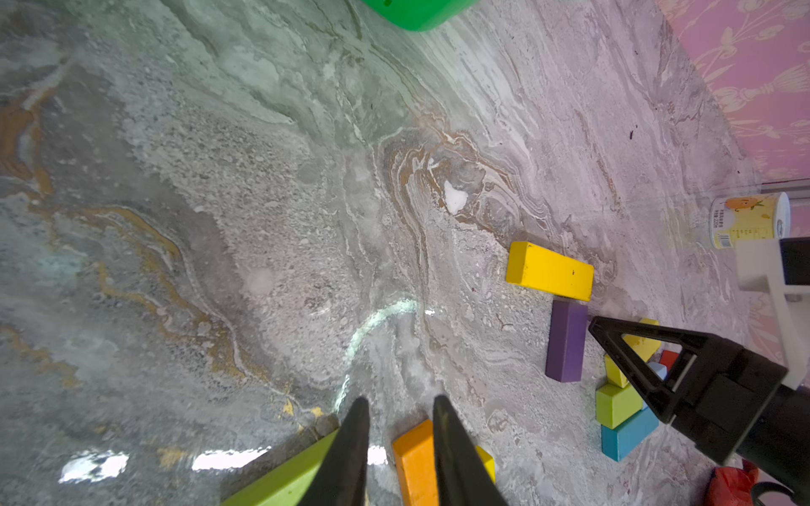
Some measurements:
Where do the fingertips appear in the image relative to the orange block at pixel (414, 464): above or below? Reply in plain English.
In the image, the fingertips are above the orange block at pixel (414, 464).
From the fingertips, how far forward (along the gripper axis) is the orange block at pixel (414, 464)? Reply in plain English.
Along where the gripper points, the separation between its tips and the orange block at pixel (414, 464) is 3 centimeters.
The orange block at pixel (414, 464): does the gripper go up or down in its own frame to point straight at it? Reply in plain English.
In gripper coordinates, the vertical direction toward the orange block at pixel (414, 464) is down.
